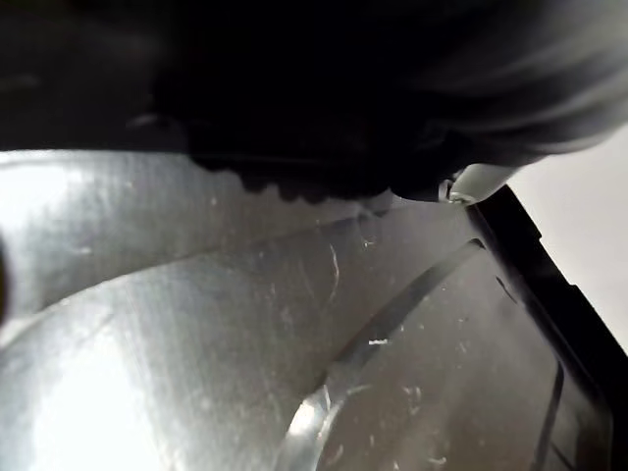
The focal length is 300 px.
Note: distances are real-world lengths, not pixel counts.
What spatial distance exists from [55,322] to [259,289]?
0.04 m

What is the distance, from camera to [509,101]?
62mm

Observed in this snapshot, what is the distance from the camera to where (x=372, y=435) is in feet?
0.26

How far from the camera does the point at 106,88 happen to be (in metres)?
0.08

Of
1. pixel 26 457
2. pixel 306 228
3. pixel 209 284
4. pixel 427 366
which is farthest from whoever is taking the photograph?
pixel 427 366

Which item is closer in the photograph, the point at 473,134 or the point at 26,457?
the point at 26,457

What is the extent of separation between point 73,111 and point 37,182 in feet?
0.07

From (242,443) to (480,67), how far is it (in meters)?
0.09

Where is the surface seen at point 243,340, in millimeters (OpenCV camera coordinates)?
(-19, 23, 68)

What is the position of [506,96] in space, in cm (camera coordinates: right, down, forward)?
(3.8, -3.0, 6.2)

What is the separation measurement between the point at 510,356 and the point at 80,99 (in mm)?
203

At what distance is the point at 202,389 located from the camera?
0.206 ft

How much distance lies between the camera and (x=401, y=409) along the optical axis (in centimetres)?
9.2

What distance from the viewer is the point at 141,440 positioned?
0.06 metres

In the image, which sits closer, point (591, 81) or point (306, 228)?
point (591, 81)

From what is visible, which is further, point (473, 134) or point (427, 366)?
point (427, 366)

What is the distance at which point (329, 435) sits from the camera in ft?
0.23

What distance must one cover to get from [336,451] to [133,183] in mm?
90

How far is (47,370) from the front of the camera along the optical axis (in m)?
0.05

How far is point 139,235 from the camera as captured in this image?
3.16 inches

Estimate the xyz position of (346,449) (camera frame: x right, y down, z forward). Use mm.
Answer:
(5, 50, 71)

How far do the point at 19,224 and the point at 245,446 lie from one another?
0.247 feet

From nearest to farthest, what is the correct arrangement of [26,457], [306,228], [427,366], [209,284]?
[26,457] < [209,284] < [306,228] < [427,366]
